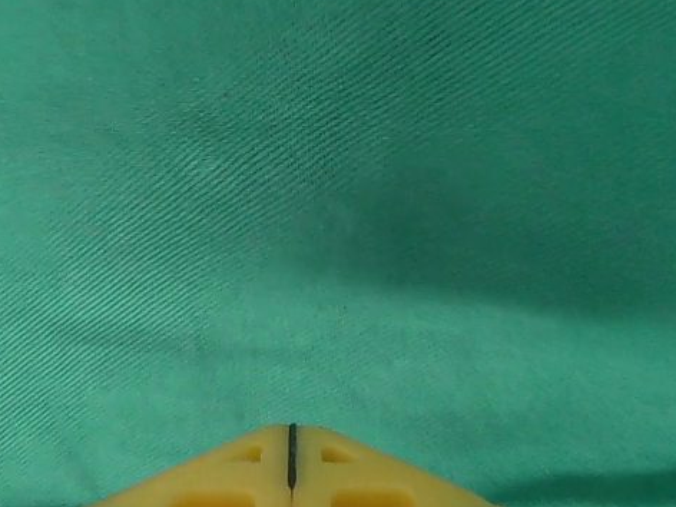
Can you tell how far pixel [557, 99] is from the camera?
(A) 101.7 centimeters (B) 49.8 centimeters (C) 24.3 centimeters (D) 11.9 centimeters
(D)
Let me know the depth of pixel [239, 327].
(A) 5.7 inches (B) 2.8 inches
(A)
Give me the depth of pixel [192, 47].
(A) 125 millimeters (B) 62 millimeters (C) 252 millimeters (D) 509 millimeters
(A)
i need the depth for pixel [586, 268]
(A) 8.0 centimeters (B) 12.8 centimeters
(B)
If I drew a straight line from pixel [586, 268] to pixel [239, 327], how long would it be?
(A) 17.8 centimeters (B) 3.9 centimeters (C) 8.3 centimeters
(C)
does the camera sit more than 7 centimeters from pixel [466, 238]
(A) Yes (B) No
(A)
